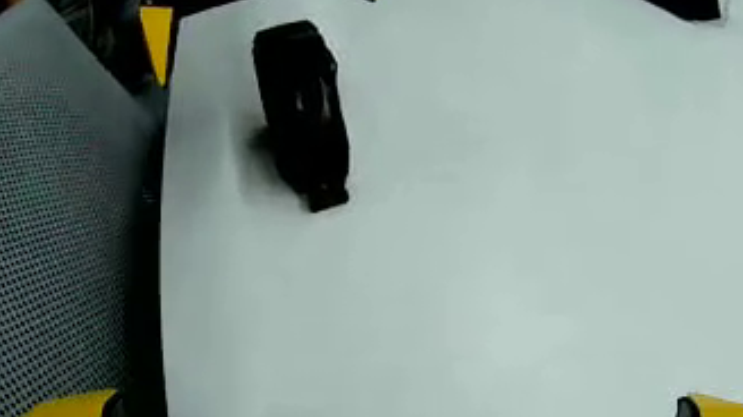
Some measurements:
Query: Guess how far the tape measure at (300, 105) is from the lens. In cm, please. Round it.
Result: I'd estimate 27 centimetres.
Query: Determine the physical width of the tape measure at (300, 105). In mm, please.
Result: roughly 44 millimetres
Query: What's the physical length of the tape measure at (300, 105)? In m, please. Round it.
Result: Roughly 0.11 metres.
